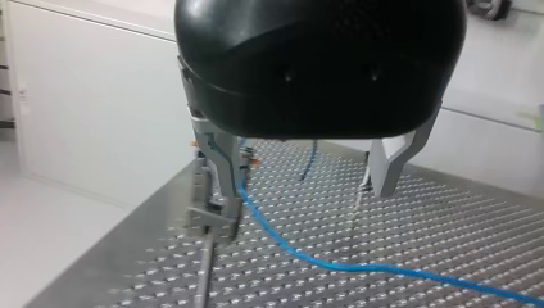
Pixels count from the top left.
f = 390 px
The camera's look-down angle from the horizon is 25 degrees.
